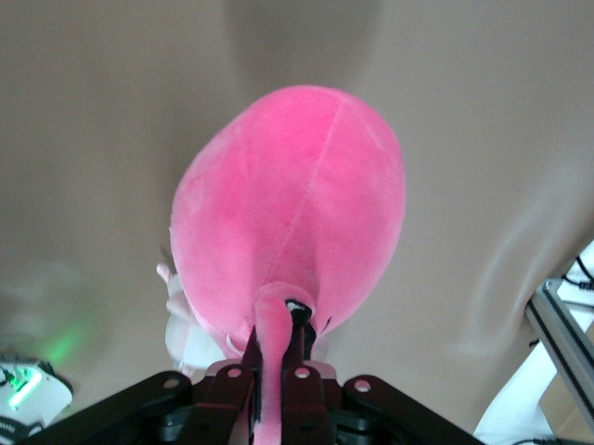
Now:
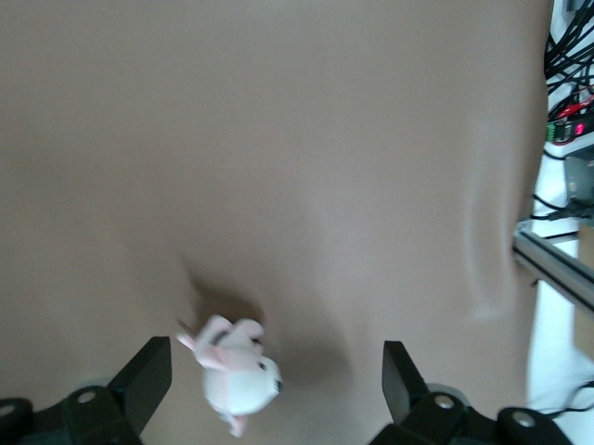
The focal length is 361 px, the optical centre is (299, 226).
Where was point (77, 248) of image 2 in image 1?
[76, 143]
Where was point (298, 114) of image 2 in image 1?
[361, 81]
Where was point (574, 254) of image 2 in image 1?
[585, 328]
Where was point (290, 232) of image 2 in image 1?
hidden
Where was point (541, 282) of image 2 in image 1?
[539, 343]
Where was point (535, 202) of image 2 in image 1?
[575, 264]
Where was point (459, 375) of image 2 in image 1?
[418, 391]
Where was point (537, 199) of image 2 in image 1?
[578, 262]
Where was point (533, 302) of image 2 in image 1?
[522, 359]
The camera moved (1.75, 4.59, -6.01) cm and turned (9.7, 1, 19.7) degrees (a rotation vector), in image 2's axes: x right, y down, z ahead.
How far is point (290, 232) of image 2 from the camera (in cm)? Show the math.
In image 1: hidden, so can't triangulate
Depth by eye ≈ 57.6 cm
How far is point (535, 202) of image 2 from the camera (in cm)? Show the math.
In image 1: (575, 264)
Lens distortion: small
With the camera's turn undone = (575, 264) rotated by (-9.7, -1, -19.7) degrees = (575, 230)
Shift in x = 575 − 535 = 40 px
Pixels from centre = 575 − 299 = 276 px
Depth = (focal length × move right − pixels from centre × move ahead) / shift = (361 × 1.75 − 276 × (-6.01)) / 40 = (631.75 − (-1658.76)) / 40 = 2290.51 / 40 = 57.3 cm
